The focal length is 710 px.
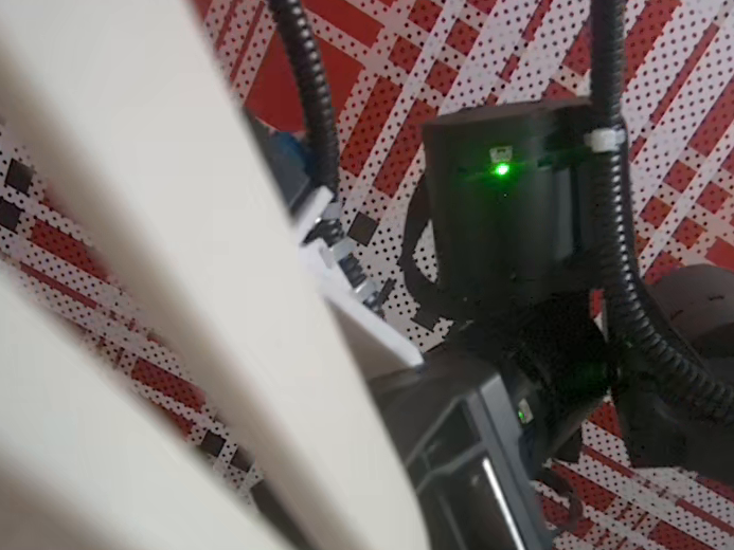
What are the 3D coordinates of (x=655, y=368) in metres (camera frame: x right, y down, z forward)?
(0.094, 0.029, 0.227)

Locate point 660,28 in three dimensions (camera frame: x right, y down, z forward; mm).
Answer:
(206, -159, 502)

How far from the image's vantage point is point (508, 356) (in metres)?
0.237

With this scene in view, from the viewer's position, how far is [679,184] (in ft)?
1.736

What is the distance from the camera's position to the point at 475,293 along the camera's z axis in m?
0.249

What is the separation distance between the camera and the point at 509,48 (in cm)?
51.4

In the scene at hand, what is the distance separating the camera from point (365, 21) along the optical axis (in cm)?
51.8

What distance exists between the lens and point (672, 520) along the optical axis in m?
0.613

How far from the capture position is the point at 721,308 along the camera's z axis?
240 mm

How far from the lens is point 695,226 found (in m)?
0.536

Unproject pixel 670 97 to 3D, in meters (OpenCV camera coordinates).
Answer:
(0.220, -0.117, 0.513)

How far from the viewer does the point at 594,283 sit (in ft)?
0.805
